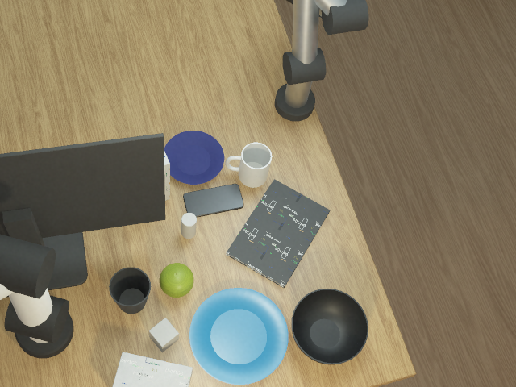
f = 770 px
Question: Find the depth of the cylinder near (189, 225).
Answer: ~1.81 meters

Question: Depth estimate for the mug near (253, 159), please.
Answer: ~1.98 meters

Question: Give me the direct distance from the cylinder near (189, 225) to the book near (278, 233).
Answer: ~0.23 meters

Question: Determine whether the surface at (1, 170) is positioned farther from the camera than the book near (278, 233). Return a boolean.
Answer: false

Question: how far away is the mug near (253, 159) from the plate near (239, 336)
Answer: ~0.46 meters

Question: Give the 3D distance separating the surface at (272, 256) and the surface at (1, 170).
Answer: ~0.70 meters

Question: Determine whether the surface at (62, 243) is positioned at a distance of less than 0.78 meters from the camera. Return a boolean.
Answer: false

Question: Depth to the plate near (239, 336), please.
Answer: ~1.78 meters

